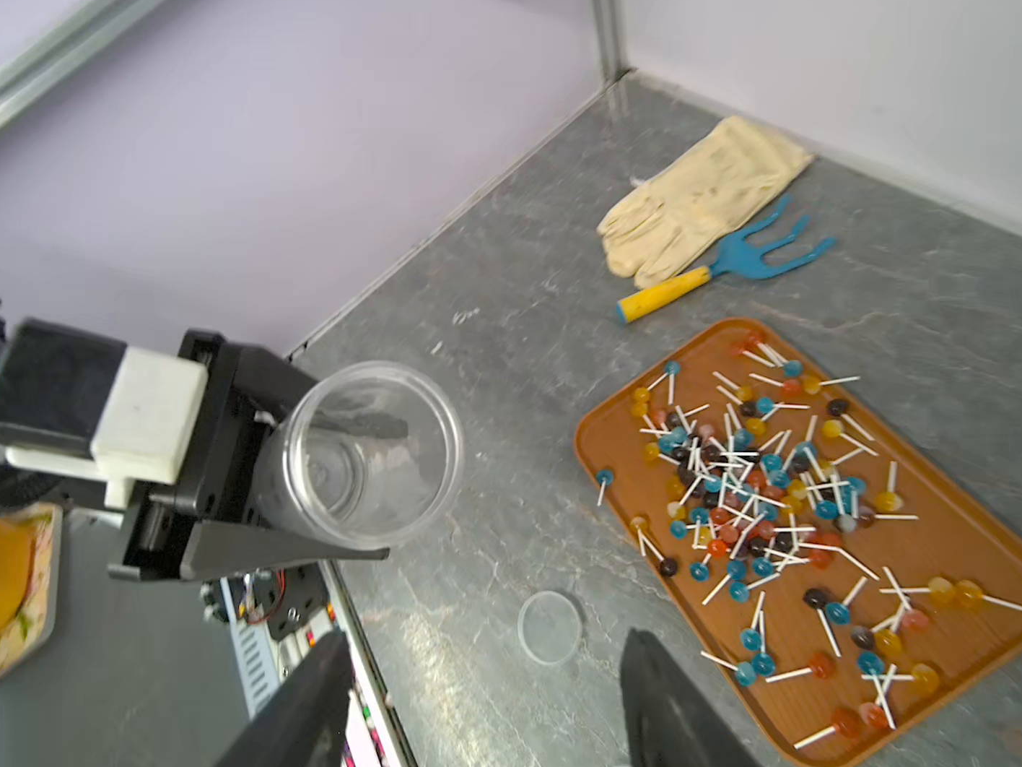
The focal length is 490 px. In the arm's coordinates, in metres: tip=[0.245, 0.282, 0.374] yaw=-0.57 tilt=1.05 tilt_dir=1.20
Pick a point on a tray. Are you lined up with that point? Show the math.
Tray: at (985, 567)
Where the gripper would land if it went straight down: (637, 701)
Error right in the picture ≈ 0.254 m
Error up in the picture ≈ 0.077 m
Picture right, in the arm's axes = (cos(yaw), sin(yaw)) = (cos(-0.57), sin(-0.57)) = (0.842, -0.540)
Picture up, in the arm's axes = (-sin(yaw), cos(yaw)) = (0.540, 0.842)
Move = error right × picture right + error up × picture up = 0.254 × (0.842, -0.540) + 0.077 × (0.540, 0.842) = (0.255, -0.072) m
New position = tip + move = (0.245, 0.282) + (0.255, -0.072) = (0.500, 0.210) m
Length of the move = √(0.255² + (-0.072)²) = 0.265 m
Lined up (within 0.02 m)? 0.265 ≥ 0.02, so no
